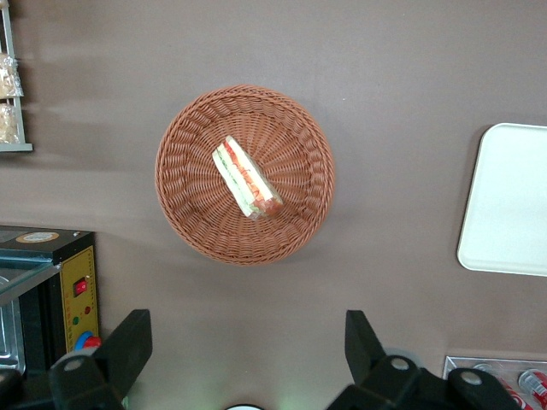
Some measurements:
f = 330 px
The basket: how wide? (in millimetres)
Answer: 291 millimeters
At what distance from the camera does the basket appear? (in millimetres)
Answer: 582 millimeters
